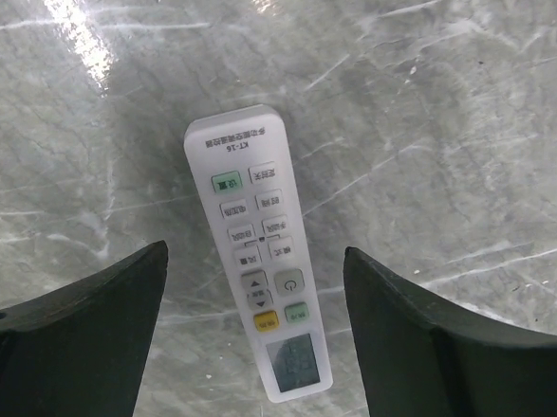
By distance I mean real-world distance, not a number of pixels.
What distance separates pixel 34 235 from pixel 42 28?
8.0cm

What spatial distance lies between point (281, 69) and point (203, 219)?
0.069 metres

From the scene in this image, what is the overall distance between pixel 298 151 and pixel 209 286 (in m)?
0.077

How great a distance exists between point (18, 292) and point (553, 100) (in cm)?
25.0

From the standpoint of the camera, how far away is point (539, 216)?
0.192 m

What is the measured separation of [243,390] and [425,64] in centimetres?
19.2

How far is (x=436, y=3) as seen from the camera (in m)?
0.137

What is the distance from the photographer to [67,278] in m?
0.161

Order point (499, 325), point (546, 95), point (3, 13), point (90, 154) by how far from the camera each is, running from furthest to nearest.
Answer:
point (546, 95) → point (90, 154) → point (3, 13) → point (499, 325)

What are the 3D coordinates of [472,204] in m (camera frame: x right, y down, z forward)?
(0.094, -0.002, 0.181)

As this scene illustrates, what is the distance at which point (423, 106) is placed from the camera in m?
0.154

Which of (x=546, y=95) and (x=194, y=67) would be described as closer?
(x=194, y=67)

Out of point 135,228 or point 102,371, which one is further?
point 135,228

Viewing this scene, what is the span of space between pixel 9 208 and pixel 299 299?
0.405 ft

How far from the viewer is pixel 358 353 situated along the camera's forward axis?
12.4 centimetres

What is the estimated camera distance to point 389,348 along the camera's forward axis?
0.304 feet

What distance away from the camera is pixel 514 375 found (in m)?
0.049

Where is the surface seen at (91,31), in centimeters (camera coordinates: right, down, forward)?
(-6.2, -5.9, 12.1)

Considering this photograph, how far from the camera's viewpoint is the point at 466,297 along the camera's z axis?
210 millimetres

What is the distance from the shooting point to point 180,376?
20.0 centimetres

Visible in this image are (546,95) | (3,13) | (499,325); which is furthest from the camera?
(546,95)

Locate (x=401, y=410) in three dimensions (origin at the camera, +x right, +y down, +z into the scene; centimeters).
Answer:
(2.8, 4.6, 8.4)

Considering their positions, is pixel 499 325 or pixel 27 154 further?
pixel 27 154
